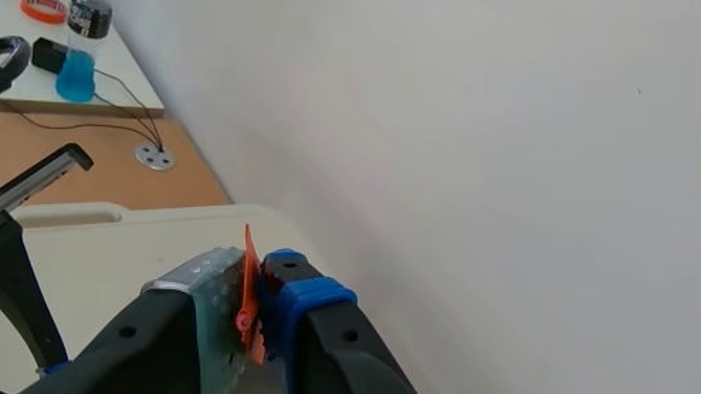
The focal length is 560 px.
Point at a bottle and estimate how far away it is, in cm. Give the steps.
Position in the image: (91, 9)
Endpoints: (68, 36), (101, 42)
Size in the image = sqrt((101 - 68)**2 + (42 - 36)**2) = 34 px
True size ~ 5.7 cm
Depth = focal length * true size / size in the image = 560 * 5.7 / 34 = 93.9 cm
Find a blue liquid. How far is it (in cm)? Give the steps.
Position in the image: (75, 84)
Endpoints: (75, 50), (75, 101)
Size in the image = 101 - 50 = 51 px
True size ~ 9.0 cm
Depth = focal length * true size / size in the image = 560 * 9.0 / 51 = 98.8 cm
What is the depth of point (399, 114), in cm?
73.3
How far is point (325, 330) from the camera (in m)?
0.093
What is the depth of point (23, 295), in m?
0.215
